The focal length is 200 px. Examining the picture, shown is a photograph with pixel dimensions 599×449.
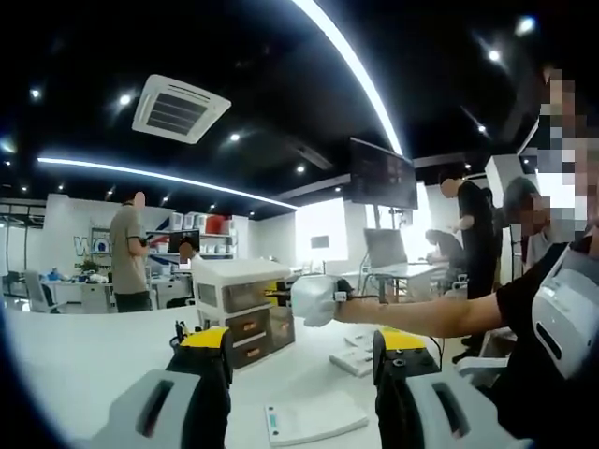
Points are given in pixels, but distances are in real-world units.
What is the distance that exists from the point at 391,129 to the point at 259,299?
2.523 m

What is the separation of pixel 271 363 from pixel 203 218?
215.98 inches

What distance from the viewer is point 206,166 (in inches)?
135.10

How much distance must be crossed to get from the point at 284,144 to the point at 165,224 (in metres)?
3.692

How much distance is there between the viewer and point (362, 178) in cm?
93.6

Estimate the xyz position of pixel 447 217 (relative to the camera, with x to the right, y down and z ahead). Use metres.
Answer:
(3.369, -0.462, 3.683)

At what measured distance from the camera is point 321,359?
414 mm

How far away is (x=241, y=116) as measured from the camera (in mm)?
2260

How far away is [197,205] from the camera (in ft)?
16.406

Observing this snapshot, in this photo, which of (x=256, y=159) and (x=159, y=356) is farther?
(x=256, y=159)

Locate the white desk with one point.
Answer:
[85,355]

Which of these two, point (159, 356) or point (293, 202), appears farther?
point (293, 202)

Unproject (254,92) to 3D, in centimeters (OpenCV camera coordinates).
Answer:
(-58.4, -173.6, 184.3)

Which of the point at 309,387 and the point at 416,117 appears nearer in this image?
the point at 309,387

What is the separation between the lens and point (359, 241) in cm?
505.1

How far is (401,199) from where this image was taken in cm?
106.6

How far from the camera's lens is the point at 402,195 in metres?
1.073

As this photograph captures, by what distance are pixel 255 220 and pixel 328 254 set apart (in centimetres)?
258.0

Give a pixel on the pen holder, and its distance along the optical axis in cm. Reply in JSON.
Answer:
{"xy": [180, 331], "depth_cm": 32.6}
